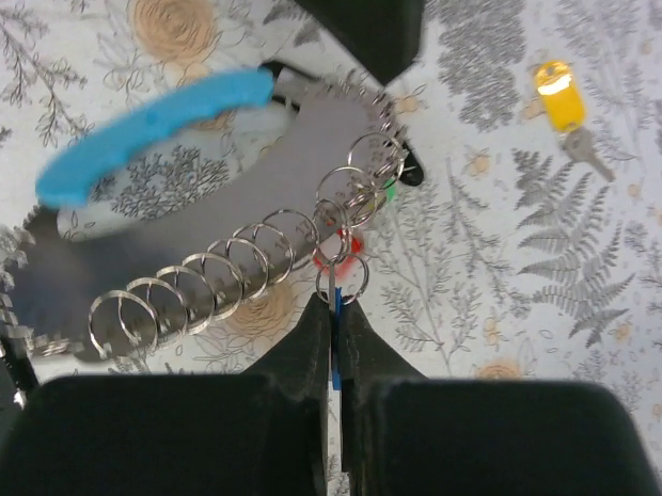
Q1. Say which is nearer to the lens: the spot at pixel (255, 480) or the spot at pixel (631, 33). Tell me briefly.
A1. The spot at pixel (255, 480) is closer.

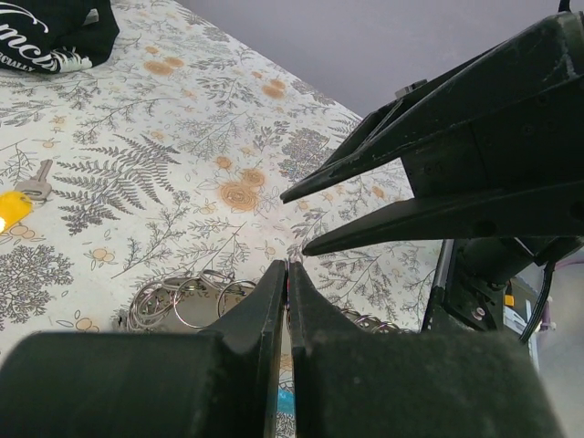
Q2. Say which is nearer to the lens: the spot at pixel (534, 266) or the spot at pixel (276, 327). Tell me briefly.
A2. The spot at pixel (276, 327) is closer.

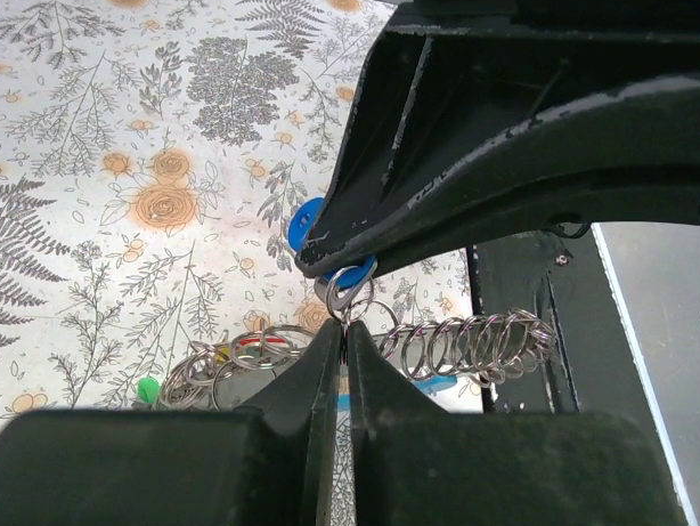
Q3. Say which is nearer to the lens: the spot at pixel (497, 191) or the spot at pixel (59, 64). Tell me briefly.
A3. The spot at pixel (497, 191) is closer.

